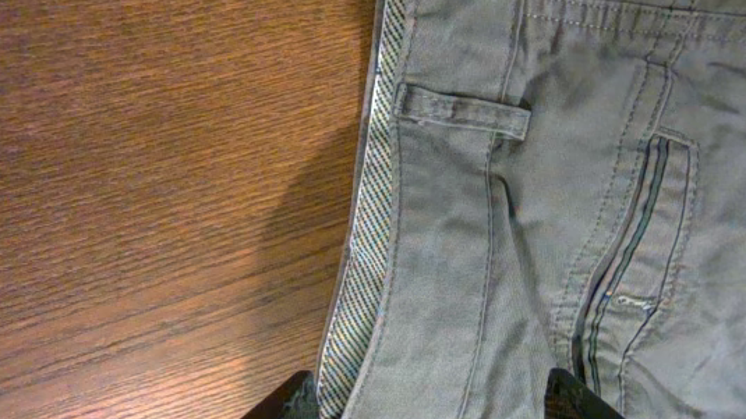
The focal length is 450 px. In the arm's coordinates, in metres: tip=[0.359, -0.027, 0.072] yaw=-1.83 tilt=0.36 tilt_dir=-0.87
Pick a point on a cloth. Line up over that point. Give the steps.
Cloth: pixel (615, 226)
Where the gripper would land: (389, 291)
Offset right in the image ~ 0.099 m
Offset up in the image ~ 0.022 m
Image right, in the arm's axes = (cos(yaw), sin(yaw)) = (cos(-1.83), sin(-1.83)) = (-0.256, -0.967)
Image up, in the arm's axes = (-sin(yaw), cos(yaw)) = (0.967, -0.256)
Move = offset right * image right + offset up * image up = 0.099 * (-0.256, -0.967) + 0.022 * (0.967, -0.256) = (-0.004, -0.101) m
New position = tip + move = (0.359, -0.027) + (-0.004, -0.101) = (0.355, -0.128) m
Length of the move = sqrt((-0.004)**2 + (-0.101)**2) = 0.101 m
Lined up already (within 0.02 m)? 0.101 >= 0.02, so no
